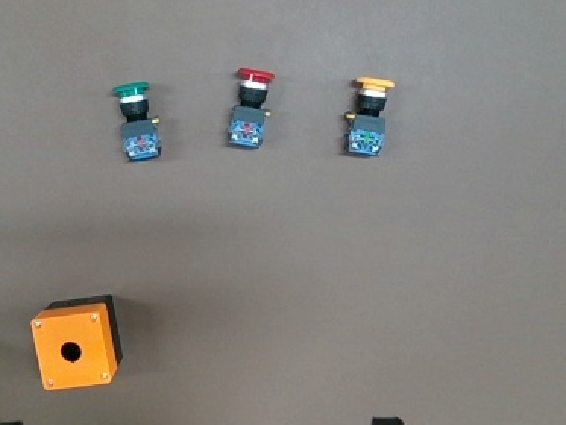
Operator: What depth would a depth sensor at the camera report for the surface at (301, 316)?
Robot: 26.2 inches
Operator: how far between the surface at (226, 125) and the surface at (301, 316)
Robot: 9.0 inches
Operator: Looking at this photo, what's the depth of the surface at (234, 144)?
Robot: 24.8 inches
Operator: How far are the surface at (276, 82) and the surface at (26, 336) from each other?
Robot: 15.8 inches
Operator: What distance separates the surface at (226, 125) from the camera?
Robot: 24.7 inches
